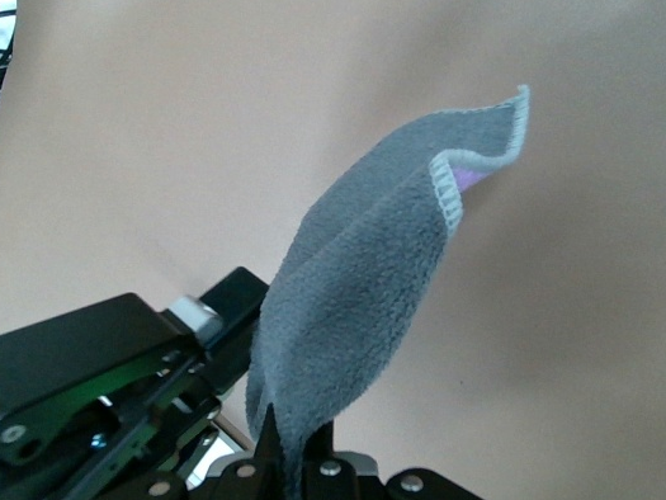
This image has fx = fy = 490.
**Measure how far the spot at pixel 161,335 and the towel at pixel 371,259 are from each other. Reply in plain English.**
Roughly 11.0 centimetres in a straight line.

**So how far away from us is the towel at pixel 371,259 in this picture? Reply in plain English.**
14.0 centimetres.

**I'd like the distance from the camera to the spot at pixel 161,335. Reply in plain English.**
The spot at pixel 161,335 sits about 20.5 centimetres away.

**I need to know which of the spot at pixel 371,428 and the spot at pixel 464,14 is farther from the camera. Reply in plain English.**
The spot at pixel 371,428 is further away.

